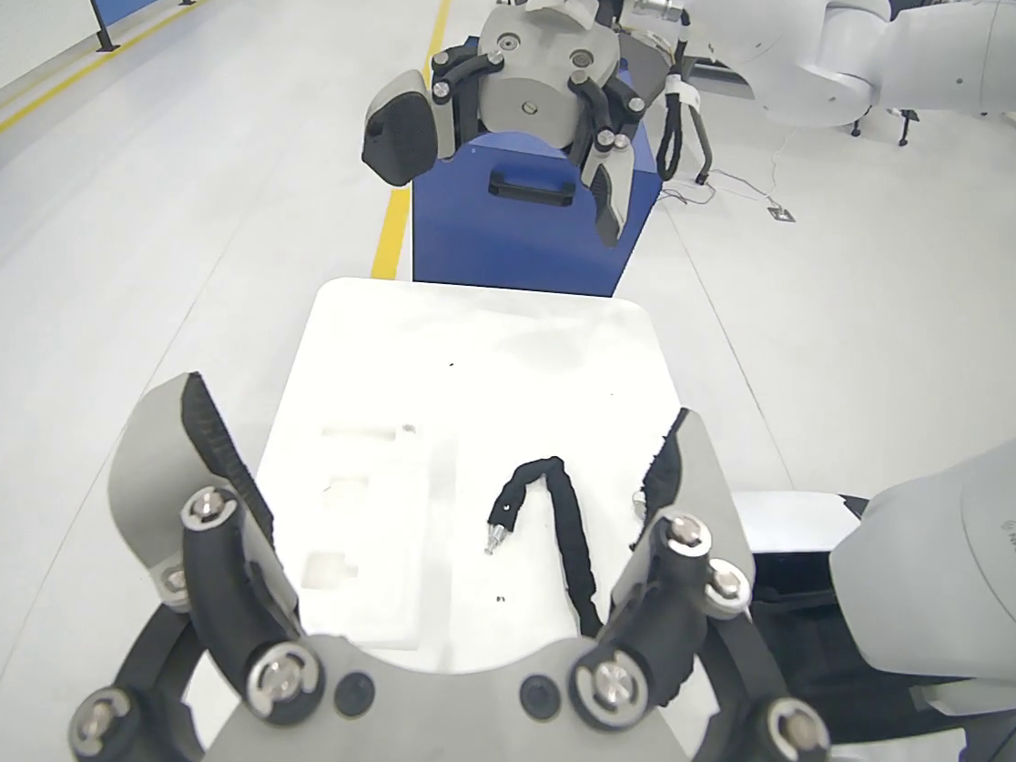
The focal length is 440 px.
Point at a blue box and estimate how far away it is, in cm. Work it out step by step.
Position in the image: (469, 236)
Edge pixels: (413, 216), (649, 210)
Apparent span = sqrt((649 - 413)**2 + (216 - 210)**2) = 236 px
Real span ~ 40.8 cm
Distance from the camera = focal length * real span / apparent span = 440 * 40.8 / 236 = 76.1 cm
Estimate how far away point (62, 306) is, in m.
1.507
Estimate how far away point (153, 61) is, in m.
2.974
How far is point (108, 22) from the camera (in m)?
3.119
